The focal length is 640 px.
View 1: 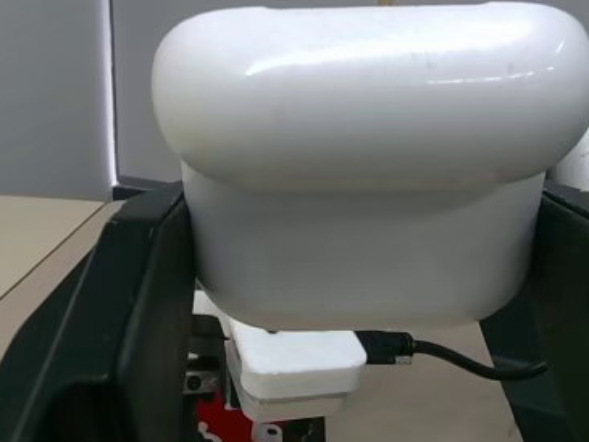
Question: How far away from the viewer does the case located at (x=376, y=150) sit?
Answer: 72 millimeters

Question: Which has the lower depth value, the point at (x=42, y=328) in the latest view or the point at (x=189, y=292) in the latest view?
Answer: the point at (x=42, y=328) in the latest view

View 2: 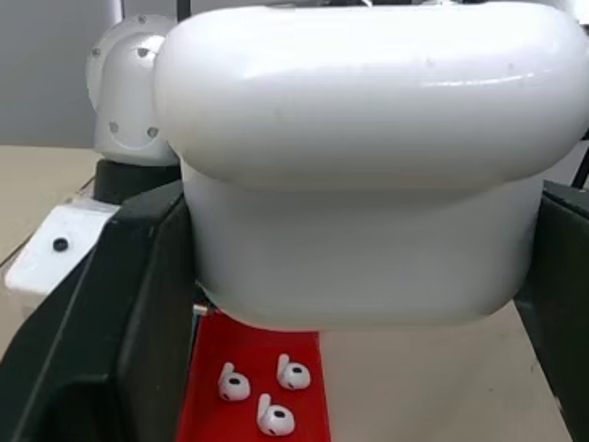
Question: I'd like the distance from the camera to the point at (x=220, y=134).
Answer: 72 millimeters

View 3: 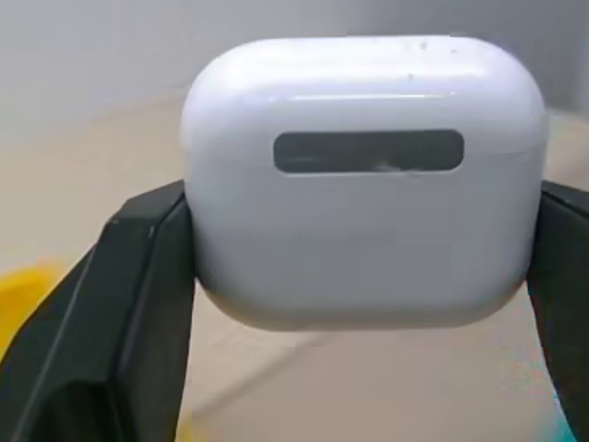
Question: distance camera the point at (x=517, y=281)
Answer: 89 millimeters

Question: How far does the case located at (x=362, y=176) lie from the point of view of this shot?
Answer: 82 millimeters

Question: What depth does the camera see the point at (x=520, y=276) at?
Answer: 90 millimeters

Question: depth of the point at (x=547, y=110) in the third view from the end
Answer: 71 millimeters

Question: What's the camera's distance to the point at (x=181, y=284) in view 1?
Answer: 90 millimeters

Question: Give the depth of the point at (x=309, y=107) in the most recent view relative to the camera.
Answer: 80 millimeters

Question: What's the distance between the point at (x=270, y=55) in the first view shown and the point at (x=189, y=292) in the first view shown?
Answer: 41 millimeters

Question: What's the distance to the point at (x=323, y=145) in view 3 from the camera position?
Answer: 81 millimeters

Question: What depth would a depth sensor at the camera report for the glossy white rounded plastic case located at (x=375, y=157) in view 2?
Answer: 73 millimeters

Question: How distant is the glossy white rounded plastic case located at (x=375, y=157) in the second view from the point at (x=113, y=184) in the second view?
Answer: 230 millimeters

